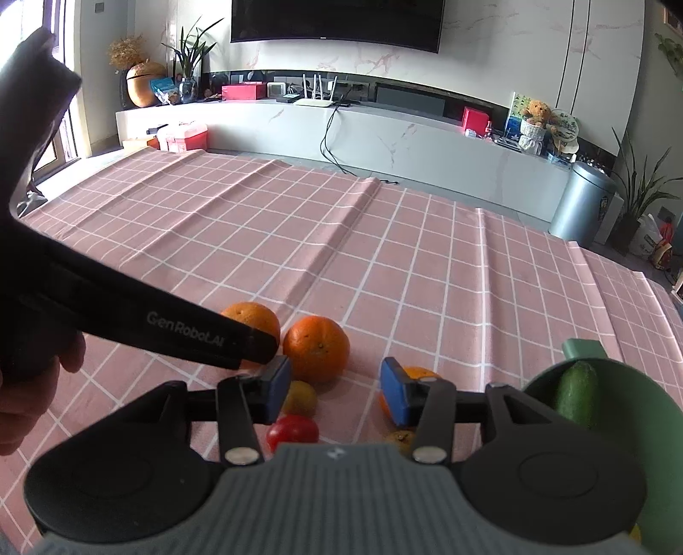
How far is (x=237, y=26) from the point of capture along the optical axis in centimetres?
135.1

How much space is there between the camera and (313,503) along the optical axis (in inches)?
1.74

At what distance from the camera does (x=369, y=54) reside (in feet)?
4.578

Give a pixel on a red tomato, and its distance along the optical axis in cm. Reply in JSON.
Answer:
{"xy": [293, 431], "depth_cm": 15.9}

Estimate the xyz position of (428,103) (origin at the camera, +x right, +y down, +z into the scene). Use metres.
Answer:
(0.506, -1.029, 1.522)

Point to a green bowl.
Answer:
[618,392]

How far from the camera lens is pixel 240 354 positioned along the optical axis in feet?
0.428

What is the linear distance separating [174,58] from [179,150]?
2.805 ft

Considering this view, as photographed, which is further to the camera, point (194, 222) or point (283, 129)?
point (283, 129)

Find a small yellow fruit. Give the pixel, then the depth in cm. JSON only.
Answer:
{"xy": [301, 397], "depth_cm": 17.8}

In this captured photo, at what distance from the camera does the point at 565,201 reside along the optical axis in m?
1.171

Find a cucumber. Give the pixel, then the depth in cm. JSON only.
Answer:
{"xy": [576, 394], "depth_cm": 11.6}

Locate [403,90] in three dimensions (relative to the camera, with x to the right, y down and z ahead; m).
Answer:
(0.362, -1.098, 1.508)

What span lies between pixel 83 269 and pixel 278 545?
0.084 m

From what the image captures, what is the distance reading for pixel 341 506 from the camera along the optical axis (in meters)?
0.044

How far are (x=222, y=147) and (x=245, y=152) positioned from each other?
17.9 cm

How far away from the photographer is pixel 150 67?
1.558 m

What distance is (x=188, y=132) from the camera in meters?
1.595

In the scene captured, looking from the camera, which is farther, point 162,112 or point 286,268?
point 162,112

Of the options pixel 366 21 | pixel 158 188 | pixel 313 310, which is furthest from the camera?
pixel 366 21

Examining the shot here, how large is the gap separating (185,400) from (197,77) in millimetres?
2346
